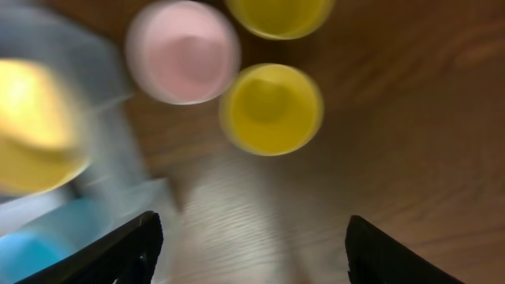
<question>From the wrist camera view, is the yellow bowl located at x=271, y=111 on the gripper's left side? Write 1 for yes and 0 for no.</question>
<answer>0</answer>
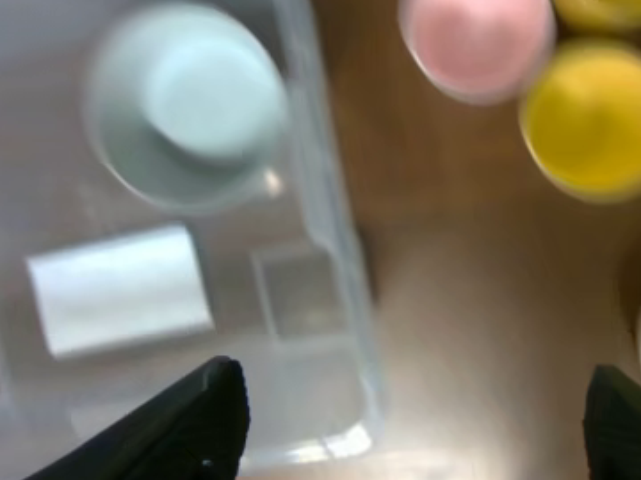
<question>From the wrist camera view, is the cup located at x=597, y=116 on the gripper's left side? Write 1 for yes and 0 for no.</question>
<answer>0</answer>
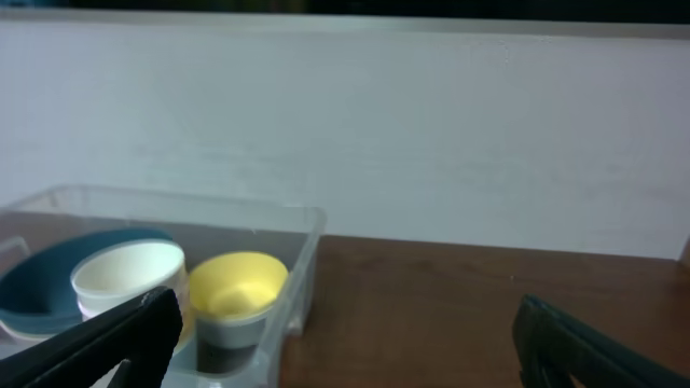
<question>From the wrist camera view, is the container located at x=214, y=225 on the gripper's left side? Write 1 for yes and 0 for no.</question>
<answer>1</answer>
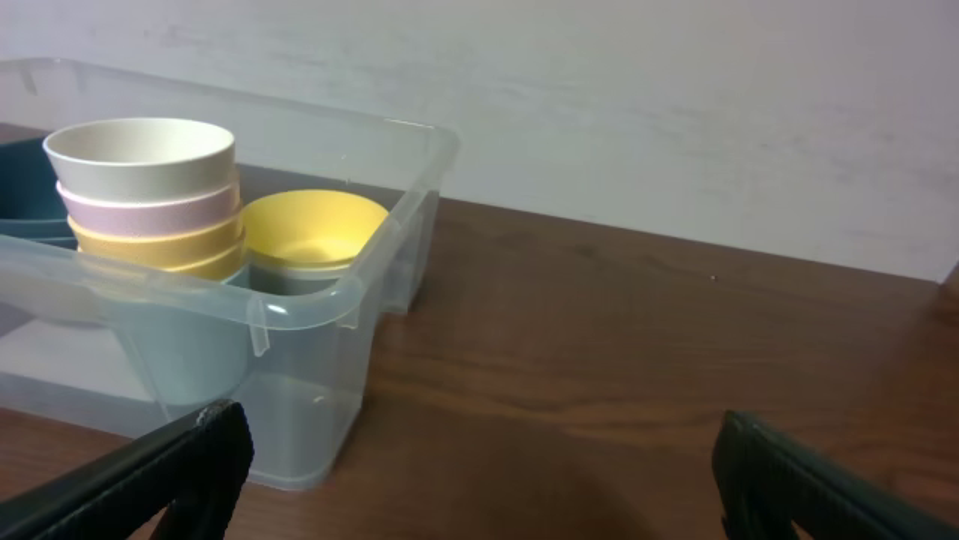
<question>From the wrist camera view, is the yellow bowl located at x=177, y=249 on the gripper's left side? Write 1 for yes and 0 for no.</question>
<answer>1</answer>
